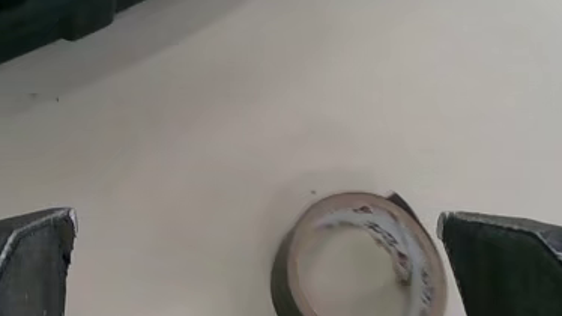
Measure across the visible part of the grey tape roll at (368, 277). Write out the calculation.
Actual size ≈ 5.5 cm
Edge pixels: (271, 277), (445, 277)
Size in pixels = 445 - 271 = 174 px
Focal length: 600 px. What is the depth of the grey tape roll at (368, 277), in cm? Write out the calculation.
Distance = focal length · actual size / size in pixels = 600 · 5.5 / 174 = 19.0 cm
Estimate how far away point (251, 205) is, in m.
0.19
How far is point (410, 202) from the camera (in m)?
0.21
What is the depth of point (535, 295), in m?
0.08
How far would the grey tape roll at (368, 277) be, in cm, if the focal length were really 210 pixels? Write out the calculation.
Distance = focal length · actual size / size in pixels = 210 · 5.5 / 174 = 6.6 cm
